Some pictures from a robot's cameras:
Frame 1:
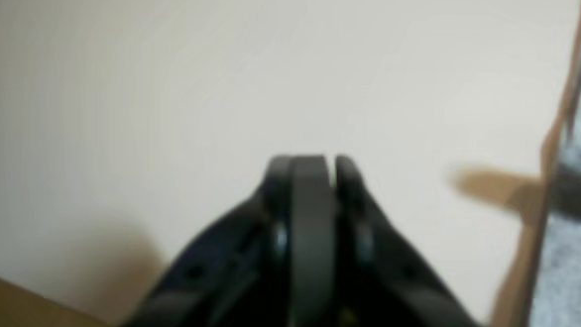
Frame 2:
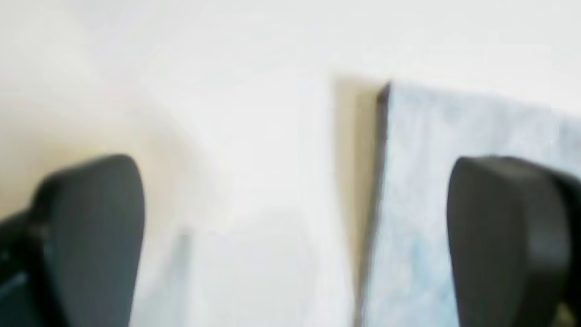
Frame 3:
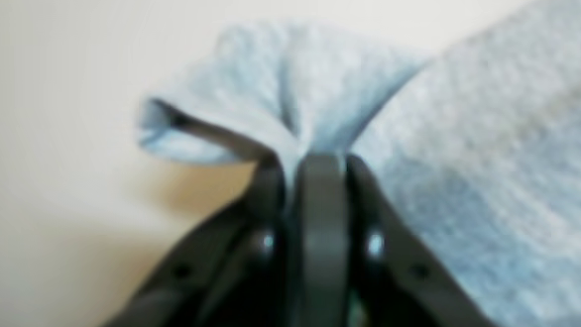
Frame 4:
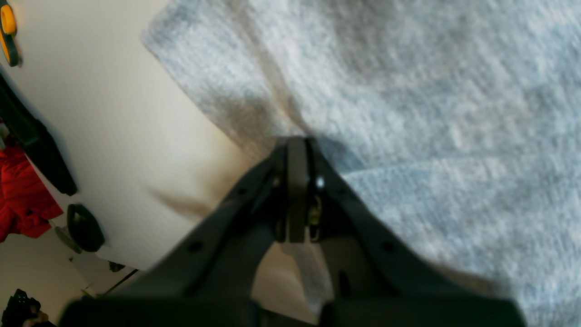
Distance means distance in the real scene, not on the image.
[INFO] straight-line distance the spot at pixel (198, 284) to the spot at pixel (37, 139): 44.2 centimeters
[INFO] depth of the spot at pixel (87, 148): 28.5 centimeters
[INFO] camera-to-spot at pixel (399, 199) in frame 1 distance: 21.2 centimeters
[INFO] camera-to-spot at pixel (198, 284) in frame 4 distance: 5.6 centimeters
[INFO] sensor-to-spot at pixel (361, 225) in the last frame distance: 7.2 centimeters
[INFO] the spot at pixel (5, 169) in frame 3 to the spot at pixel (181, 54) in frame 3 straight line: 15.6 centimeters
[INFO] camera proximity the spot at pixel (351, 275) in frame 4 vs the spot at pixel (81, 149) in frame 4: the spot at pixel (351, 275) in frame 4
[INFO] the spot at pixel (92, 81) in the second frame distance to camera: 19.1 centimeters
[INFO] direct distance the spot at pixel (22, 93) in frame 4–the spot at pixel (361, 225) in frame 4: 48.5 centimeters
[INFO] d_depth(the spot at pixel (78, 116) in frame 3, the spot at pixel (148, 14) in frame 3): 3.7 centimeters
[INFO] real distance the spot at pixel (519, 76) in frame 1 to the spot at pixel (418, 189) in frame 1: 5.7 centimeters
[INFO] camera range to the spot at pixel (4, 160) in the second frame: 18.4 centimeters
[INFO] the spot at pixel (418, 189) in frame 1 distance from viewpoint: 21.0 centimeters
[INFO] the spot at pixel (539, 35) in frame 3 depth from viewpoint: 14.4 centimeters
